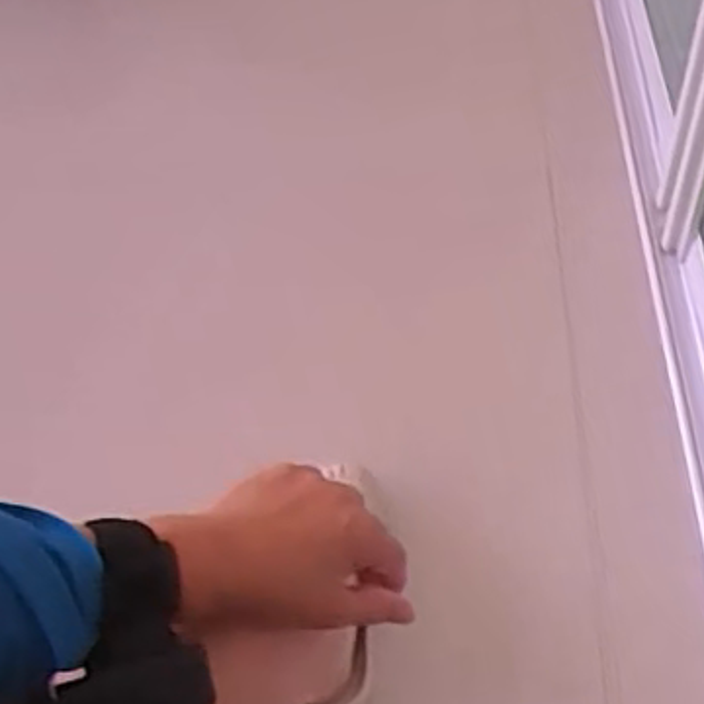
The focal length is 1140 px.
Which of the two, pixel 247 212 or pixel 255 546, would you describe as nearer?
pixel 255 546

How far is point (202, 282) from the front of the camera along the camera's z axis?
7.042 feet

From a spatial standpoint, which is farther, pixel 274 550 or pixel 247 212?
pixel 247 212

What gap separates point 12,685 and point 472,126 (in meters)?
1.506

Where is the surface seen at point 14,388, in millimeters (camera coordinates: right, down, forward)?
(-667, 73, 2376)

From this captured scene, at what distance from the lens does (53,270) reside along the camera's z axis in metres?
2.255

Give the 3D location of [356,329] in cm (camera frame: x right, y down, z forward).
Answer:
(1.0, -3.8, 197.1)

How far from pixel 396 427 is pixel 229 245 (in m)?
0.442

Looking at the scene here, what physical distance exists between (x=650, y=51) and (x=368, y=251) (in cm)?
56.3

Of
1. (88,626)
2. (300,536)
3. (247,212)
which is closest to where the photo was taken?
(88,626)

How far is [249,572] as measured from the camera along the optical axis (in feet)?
1.913

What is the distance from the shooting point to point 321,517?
1.976 ft

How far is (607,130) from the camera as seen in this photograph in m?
1.751

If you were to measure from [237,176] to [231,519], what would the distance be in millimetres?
1514

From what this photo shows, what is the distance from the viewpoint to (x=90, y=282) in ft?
7.349

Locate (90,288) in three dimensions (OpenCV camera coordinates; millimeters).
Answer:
(-491, -120, 2246)

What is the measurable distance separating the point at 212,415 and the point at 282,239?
42.1 cm

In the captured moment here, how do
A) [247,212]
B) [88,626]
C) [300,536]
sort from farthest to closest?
[247,212] > [300,536] > [88,626]

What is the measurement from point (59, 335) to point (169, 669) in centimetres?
182.9

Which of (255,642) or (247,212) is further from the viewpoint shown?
(247,212)

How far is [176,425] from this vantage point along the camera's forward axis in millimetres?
2256

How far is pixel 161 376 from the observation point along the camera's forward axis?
227.4cm

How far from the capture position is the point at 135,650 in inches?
21.73
